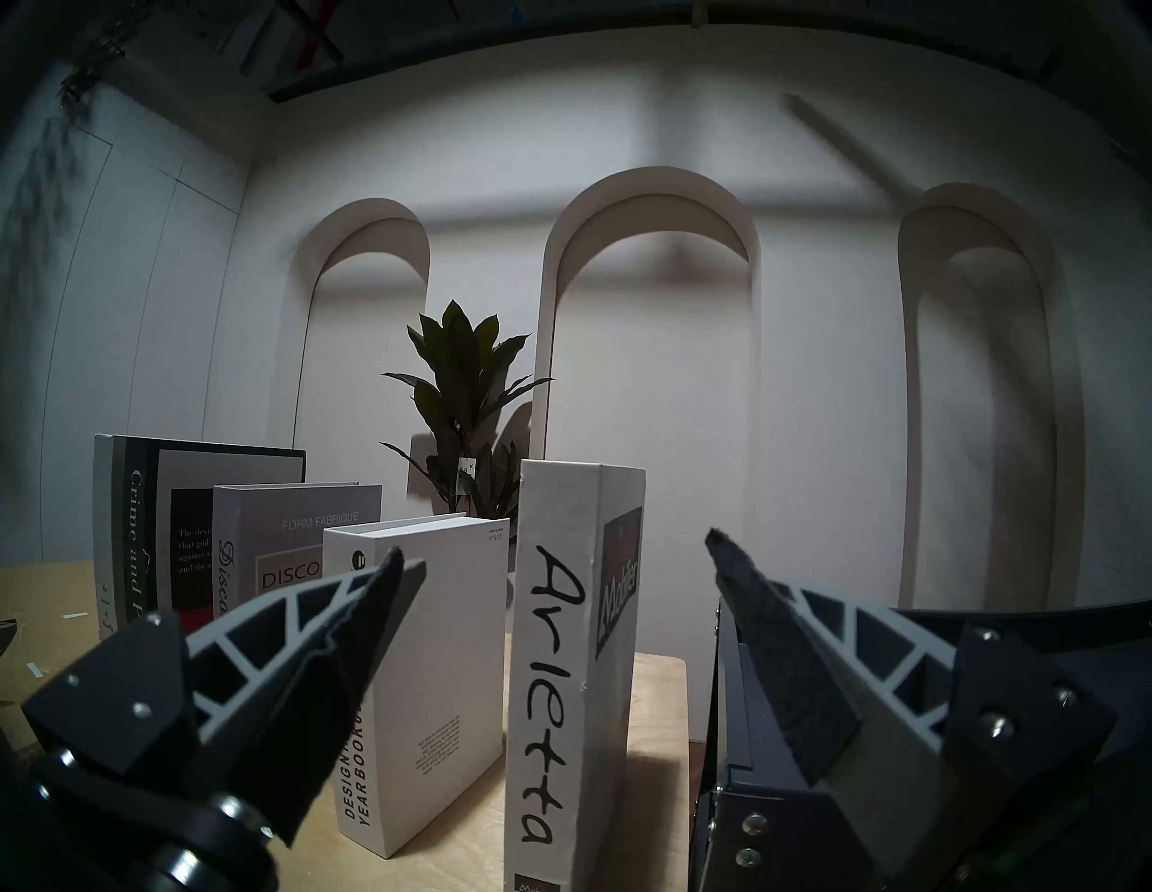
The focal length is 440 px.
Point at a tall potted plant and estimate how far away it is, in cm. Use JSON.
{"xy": [457, 407], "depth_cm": 142.9}
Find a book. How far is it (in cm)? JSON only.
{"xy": [582, 512], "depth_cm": 20.1}
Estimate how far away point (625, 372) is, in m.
1.745
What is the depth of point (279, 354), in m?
1.926
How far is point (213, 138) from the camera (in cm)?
172.0
